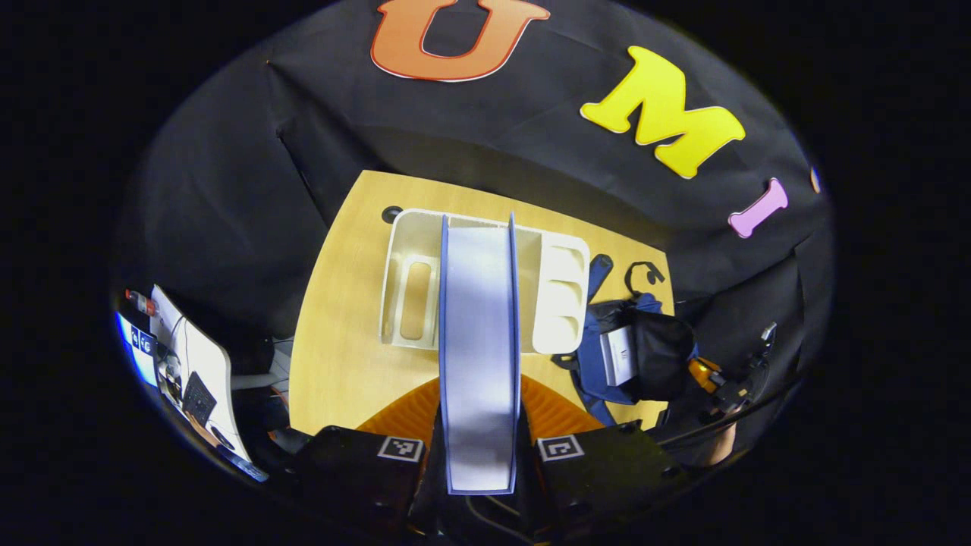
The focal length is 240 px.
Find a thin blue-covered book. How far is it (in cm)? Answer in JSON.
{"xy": [480, 341], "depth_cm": 11.1}
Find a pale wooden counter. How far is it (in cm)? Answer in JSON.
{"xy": [341, 356], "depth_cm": 38.4}
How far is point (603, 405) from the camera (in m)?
0.47
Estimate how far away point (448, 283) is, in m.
0.12
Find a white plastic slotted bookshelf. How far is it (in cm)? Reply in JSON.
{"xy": [561, 292], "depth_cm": 38.6}
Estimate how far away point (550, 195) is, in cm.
59.1
